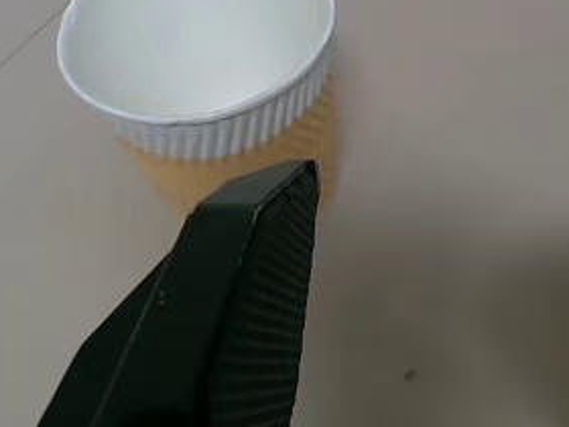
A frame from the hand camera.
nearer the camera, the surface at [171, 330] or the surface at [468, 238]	the surface at [171, 330]
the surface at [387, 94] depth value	29.8 centimetres
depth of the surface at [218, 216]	8.1 centimetres
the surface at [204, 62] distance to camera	25.4 centimetres
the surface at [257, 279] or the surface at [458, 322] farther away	the surface at [458, 322]
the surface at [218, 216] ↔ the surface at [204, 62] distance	18.1 centimetres
